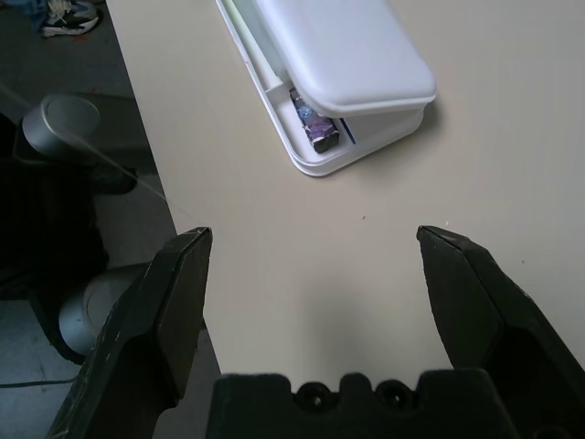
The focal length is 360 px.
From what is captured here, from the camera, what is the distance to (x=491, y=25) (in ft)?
0.727

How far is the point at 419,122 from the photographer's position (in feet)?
0.697

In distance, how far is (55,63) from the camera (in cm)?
131.6

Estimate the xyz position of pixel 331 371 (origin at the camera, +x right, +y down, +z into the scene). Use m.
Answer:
(0.024, 0.082, 0.193)

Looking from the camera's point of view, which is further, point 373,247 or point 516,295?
point 373,247

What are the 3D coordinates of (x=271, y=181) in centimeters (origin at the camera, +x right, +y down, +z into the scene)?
(-1.0, -2.3, 22.7)

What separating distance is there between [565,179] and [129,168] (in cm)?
46.8

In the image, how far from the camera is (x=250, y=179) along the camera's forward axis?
0.755 feet

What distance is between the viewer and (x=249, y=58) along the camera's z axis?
0.251 metres

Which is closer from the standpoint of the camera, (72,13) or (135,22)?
(135,22)

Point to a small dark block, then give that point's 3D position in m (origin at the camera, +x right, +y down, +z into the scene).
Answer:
(320, 135), at (0.020, -0.049, 0.213)

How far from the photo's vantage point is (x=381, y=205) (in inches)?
8.26

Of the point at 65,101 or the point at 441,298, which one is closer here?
the point at 441,298

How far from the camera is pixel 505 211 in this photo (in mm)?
196

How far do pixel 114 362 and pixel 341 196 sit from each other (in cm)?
16.6

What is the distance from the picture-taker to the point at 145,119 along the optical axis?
0.256 m

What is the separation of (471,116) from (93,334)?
0.362m

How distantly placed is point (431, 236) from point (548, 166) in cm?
13.2
